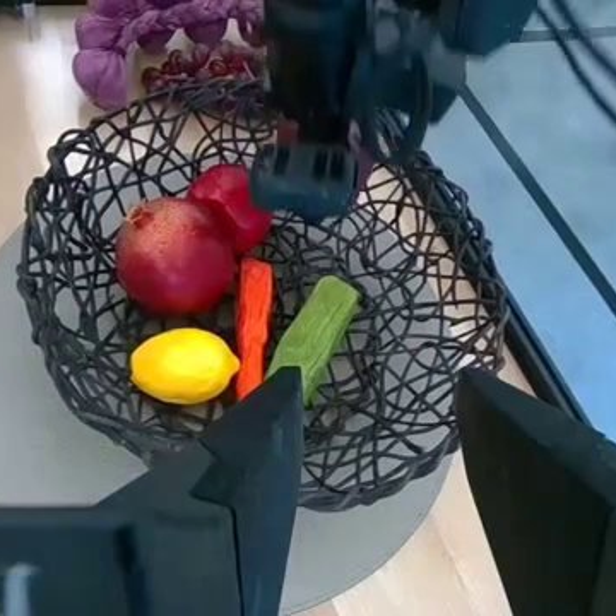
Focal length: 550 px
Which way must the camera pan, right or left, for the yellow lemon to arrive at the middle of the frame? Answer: left
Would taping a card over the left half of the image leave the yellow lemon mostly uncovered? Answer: no
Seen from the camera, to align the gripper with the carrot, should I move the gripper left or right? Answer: left
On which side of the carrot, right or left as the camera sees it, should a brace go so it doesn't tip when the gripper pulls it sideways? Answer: right
